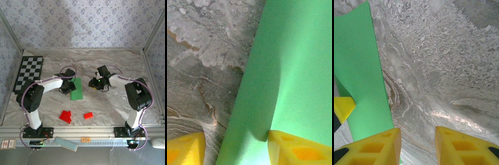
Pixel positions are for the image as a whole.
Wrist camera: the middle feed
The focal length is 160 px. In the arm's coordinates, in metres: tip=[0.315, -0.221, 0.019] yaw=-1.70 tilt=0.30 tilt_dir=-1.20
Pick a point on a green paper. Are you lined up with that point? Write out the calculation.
Green paper: at (304, 55)
Going straight down, the gripper lands at: (235, 139)
Gap right in the picture ≈ 0.036 m
Gap up in the picture ≈ 0.048 m
Picture right, in the arm's axes = (cos(yaw), sin(yaw)) = (cos(-1.70), sin(-1.70)) = (-0.129, -0.992)
Picture up, in the arm's axes = (-sin(yaw), cos(yaw)) = (0.992, -0.129)
Move = gap right · picture right + gap up · picture up = 0.036 · (-0.129, -0.992) + 0.048 · (0.992, -0.129) = (0.043, -0.042) m
Goal = tip + move = (0.315, -0.221) + (0.043, -0.042) = (0.358, -0.263) m
Length of the move = √(0.043² + (-0.042)²) = 0.060 m
Lined up (within 0.02 m)? 0.060 ≥ 0.02, so no
